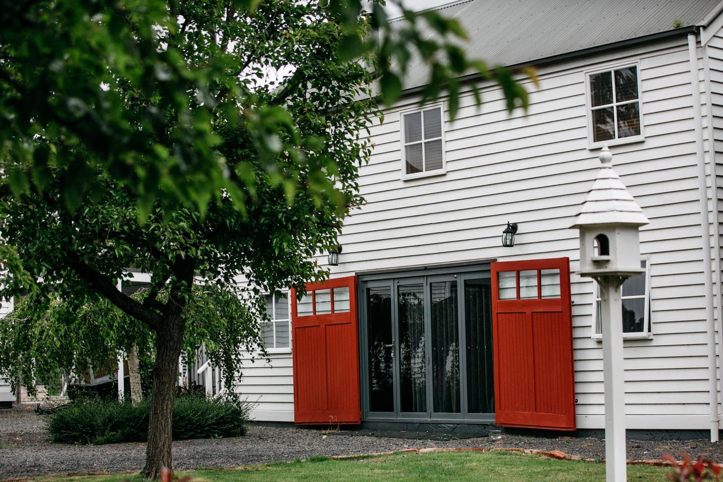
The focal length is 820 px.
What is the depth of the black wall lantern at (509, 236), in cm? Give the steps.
Endpoints: (511, 222), (506, 247)
True size ≈ 35.1 cm
Size in the image = sqrt((511 - 506)^2 + (247 - 222)^2) = 25 px
Depth = focal length * true size / size in the image = 820 * 35.1 / 25 = 1151.3 cm
